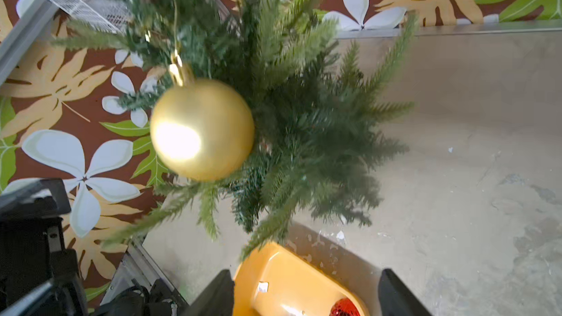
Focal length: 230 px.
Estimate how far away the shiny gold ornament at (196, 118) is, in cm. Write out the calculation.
True span ≈ 5.3 cm
Endpoints: (162, 161), (225, 84)
Span in pixels = √((225 − 162)² + (161 − 84)²) = 99 px
Depth = focal length × true span ÷ span in pixels = 230 × 5.3 ÷ 99 = 12.3 cm
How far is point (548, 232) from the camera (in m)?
0.293
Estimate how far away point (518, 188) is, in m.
0.322
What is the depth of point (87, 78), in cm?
55.5
